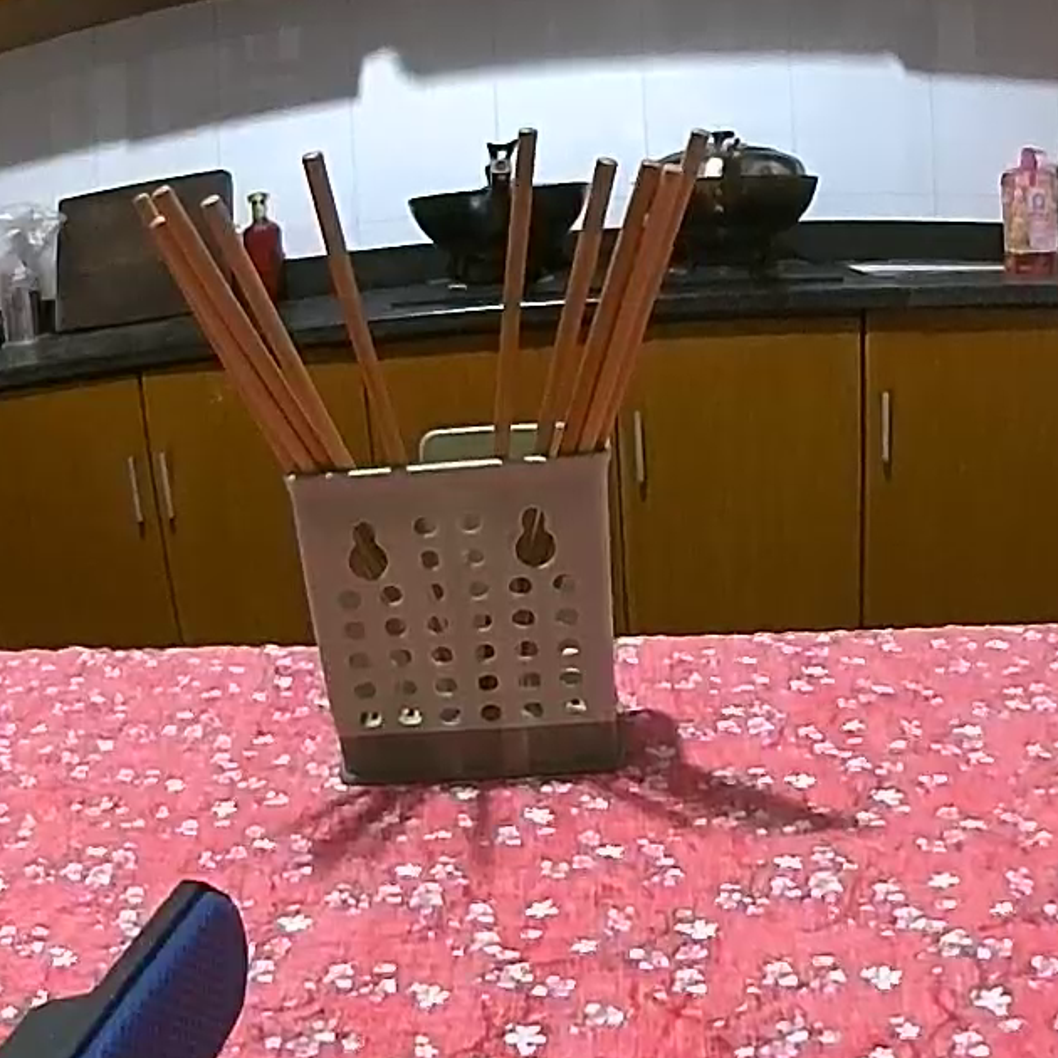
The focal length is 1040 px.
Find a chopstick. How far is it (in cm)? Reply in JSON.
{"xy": [303, 377], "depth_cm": 36.6}
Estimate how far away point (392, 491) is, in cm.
39.8
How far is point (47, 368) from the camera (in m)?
1.433
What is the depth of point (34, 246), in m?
1.786
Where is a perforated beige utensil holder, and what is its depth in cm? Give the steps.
Location: (460, 590)
Endpoints: (314, 629), (610, 613)
Apparent span = √((610 - 314)² + (629 - 613)²) = 296 px
True span ≈ 12.6 cm
Distance from the camera = focal length · true span / apparent span = 1040 · 12.6 / 296 = 44.3 cm
